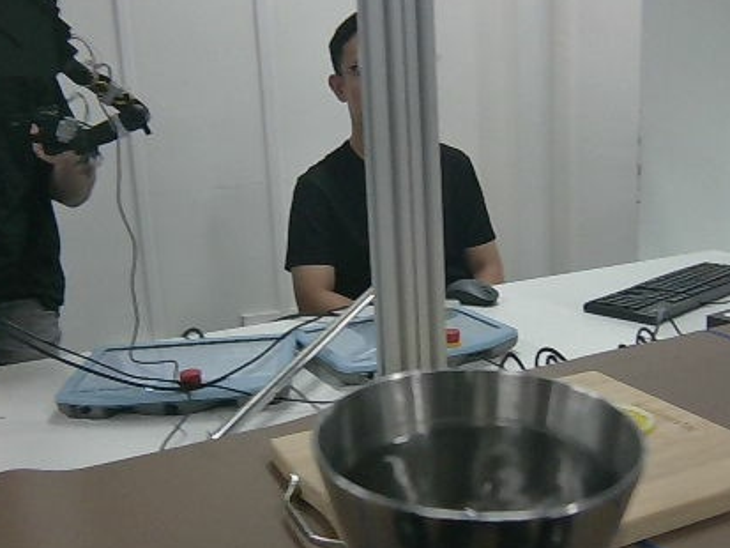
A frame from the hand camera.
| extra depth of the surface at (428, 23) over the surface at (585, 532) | 23.6 inches |
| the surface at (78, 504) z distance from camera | 23.9 inches |
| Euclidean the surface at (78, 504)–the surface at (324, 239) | 49.6 inches |
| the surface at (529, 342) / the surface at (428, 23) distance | 27.0 inches |
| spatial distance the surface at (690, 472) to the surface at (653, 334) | 29.6 inches |
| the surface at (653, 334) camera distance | 50.5 inches |
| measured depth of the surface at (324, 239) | 72.3 inches |
